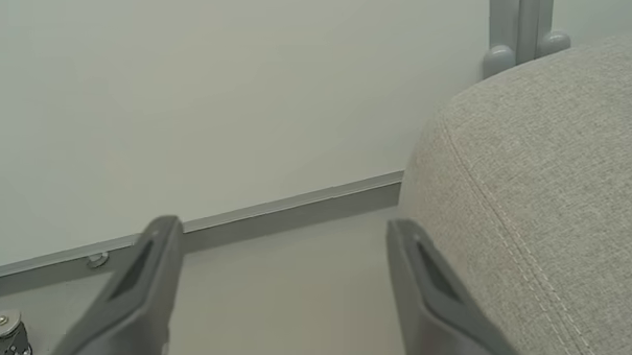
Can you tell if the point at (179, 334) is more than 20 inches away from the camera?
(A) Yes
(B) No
A
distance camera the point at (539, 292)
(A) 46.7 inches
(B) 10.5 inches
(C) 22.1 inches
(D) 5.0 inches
B
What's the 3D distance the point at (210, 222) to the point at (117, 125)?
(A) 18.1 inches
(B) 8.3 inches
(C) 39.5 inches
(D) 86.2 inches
B
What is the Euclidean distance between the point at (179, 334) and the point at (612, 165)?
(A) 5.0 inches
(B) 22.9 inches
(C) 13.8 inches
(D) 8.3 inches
B
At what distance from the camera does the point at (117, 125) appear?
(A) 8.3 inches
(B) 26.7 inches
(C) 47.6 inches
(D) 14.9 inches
B
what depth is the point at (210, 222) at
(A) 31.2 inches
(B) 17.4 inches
A
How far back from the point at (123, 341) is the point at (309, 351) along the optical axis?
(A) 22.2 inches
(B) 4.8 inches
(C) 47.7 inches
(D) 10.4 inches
A
